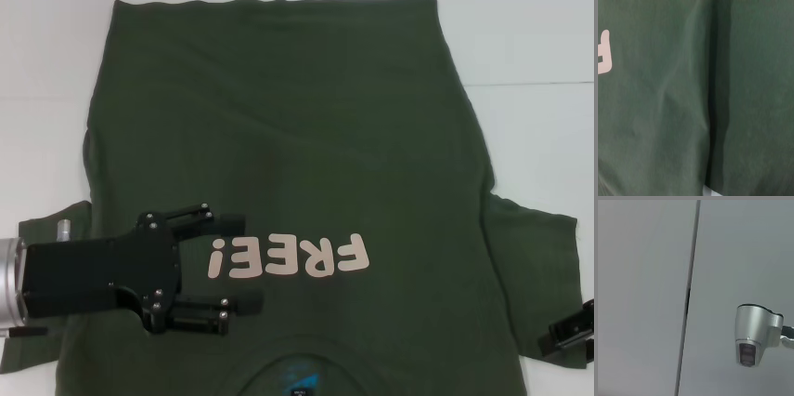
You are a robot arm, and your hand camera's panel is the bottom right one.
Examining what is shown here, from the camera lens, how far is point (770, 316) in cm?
52.0

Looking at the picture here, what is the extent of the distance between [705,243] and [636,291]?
0.135 metres

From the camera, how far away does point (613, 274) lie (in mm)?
847

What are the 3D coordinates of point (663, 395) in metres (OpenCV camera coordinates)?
(-0.052, 0.157, 0.850)

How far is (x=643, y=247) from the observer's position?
831 mm

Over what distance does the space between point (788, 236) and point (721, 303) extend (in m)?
0.143

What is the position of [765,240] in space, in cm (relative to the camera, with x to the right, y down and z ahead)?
(10.4, -8.6, 78.6)

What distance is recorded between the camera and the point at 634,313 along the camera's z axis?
33.34 inches

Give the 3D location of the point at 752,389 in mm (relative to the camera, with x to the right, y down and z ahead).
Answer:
(88, 142, 817)

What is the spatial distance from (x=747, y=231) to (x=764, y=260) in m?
0.050

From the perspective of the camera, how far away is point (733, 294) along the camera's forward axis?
0.806 metres

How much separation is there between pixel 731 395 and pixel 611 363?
0.203 metres

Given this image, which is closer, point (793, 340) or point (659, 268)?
point (793, 340)

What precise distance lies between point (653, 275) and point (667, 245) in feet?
0.176

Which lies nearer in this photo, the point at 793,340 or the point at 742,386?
the point at 793,340

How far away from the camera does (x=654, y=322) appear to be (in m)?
0.841

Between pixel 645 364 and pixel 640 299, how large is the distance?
105mm

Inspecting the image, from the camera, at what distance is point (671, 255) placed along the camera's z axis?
2.695ft

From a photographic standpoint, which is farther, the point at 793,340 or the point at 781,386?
the point at 781,386

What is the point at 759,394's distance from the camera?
81.6 cm

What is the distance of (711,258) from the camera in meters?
0.807
